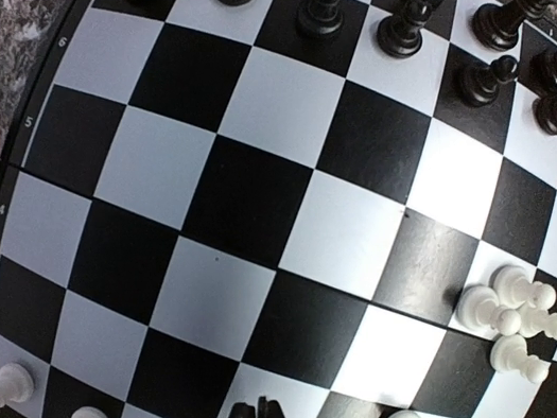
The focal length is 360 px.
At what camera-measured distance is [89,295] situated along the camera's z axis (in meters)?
0.106

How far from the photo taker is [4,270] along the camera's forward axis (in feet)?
0.342

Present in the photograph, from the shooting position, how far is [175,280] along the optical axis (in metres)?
0.108

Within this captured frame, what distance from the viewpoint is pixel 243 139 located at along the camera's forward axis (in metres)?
0.109

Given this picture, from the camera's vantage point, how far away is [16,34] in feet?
0.394

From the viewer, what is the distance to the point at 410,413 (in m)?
0.108

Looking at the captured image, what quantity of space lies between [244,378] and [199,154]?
0.072 m

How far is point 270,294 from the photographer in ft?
0.358

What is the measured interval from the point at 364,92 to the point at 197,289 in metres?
0.081

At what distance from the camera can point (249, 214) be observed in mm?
109

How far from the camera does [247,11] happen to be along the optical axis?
109mm

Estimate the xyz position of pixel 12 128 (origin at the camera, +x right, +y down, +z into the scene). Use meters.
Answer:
(-0.096, -0.031, 0.106)

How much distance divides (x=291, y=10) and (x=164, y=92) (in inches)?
1.98

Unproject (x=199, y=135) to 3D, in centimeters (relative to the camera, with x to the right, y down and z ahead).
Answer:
(-2.4, -2.3, 10.8)

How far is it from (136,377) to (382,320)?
0.084 m

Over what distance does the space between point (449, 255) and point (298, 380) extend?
0.211ft

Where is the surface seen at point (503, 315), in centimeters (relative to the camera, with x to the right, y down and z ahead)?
(6.8, 3.1, 9.2)

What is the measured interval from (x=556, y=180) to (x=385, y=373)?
99mm
